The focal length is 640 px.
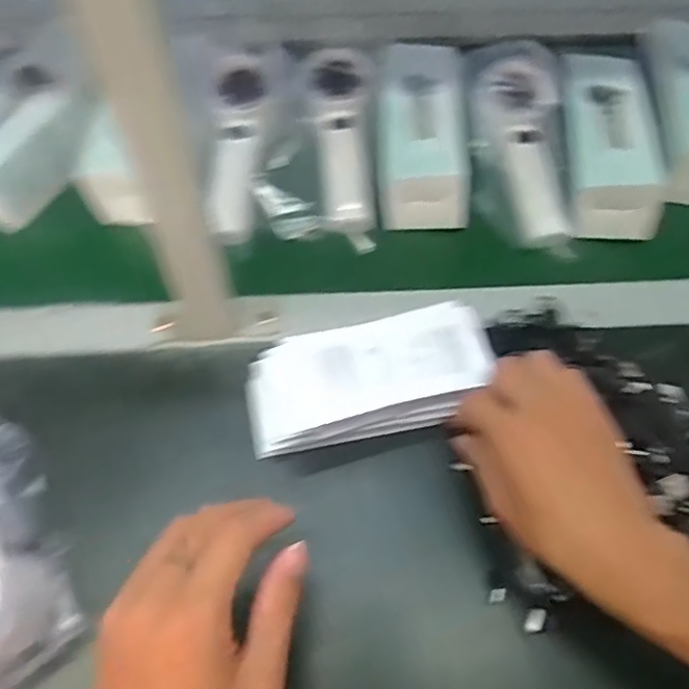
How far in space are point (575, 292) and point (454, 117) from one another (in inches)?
6.59

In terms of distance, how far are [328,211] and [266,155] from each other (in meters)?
0.07

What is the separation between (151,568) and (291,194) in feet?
1.09

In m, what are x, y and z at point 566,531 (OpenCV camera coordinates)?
(0.112, 0.094, 0.324)

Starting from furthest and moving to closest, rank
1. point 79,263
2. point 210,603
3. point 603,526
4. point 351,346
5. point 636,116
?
1. point 79,263
2. point 636,116
3. point 351,346
4. point 603,526
5. point 210,603

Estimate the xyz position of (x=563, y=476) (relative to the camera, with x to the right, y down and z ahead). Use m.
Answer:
(0.113, 0.067, 0.329)

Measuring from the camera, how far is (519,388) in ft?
1.20

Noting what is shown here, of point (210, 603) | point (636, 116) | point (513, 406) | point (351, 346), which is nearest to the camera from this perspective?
point (210, 603)

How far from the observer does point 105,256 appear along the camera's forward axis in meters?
0.57

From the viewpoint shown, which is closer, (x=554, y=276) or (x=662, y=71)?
(x=554, y=276)

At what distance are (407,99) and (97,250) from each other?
0.980ft

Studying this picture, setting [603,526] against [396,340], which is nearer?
[603,526]

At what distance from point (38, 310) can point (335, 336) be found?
0.24 meters

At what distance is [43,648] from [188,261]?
9.24 inches

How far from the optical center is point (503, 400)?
1.194 feet

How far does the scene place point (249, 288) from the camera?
53.0 centimetres

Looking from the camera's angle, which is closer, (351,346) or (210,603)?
(210,603)

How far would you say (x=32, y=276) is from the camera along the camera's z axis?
554mm

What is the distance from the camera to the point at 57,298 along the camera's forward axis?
55.6cm

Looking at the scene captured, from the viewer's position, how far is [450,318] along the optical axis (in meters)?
0.42

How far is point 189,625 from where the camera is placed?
0.25 metres

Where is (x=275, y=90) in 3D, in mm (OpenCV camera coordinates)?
(-58, -216, 545)

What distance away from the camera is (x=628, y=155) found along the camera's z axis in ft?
1.62
